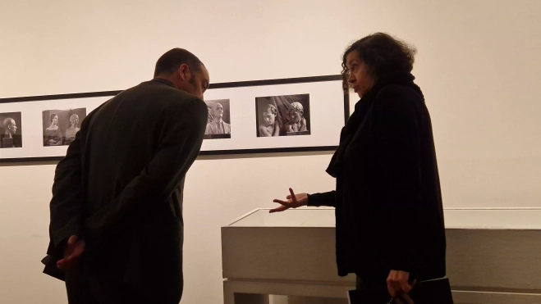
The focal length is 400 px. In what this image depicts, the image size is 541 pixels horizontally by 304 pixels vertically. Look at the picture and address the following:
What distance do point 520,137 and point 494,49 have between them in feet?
1.55

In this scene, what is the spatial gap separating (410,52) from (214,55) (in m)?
1.38

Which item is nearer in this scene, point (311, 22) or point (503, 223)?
point (503, 223)

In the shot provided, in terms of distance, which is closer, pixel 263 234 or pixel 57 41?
pixel 263 234

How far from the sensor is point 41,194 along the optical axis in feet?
8.62

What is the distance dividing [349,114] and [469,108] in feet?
2.03

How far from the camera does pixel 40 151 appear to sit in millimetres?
2609

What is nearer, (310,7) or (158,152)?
(158,152)

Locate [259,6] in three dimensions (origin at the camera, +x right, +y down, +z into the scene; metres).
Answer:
(-0.06, -0.85, 2.33)

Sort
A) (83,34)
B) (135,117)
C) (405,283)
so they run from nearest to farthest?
1. (405,283)
2. (135,117)
3. (83,34)

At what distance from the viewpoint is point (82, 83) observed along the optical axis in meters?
2.57

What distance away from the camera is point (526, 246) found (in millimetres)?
1391

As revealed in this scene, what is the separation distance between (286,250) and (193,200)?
1.00 meters

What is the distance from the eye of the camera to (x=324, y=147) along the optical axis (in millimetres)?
2238

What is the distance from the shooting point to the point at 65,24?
2604 millimetres

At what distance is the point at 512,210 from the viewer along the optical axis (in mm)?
1932

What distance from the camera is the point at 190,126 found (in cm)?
126

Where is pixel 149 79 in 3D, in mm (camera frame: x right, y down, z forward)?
(-749, -451, 2480)

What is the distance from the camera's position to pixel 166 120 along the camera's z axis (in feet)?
4.17

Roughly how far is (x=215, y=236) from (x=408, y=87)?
1.61 metres

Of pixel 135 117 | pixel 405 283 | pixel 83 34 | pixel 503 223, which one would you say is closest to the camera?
pixel 405 283

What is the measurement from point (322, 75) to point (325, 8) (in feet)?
1.24

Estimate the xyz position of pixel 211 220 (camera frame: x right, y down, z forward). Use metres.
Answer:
(-0.35, 0.41, 2.41)
